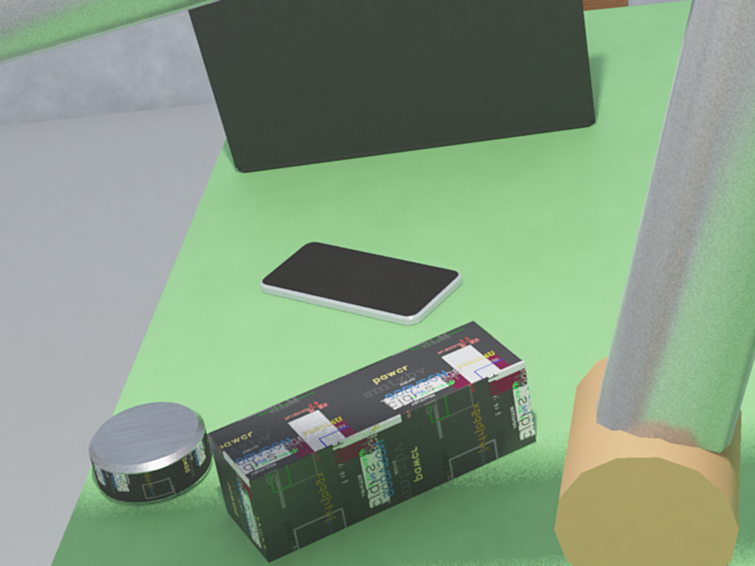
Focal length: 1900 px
how far is the can at (150, 453) from the phone at (362, 282) in real life
Give it in feet. Tell me briefly.
About 1 ft apart.
Need the farther of the laptop at (390, 75) and the box at (372, 439) from the camera. Tell me briefly.
That would be the laptop.
The can at (150, 453) is how far from the camera? Give it in feet. Tell me briefly.
The can at (150, 453) sits about 4 ft away.
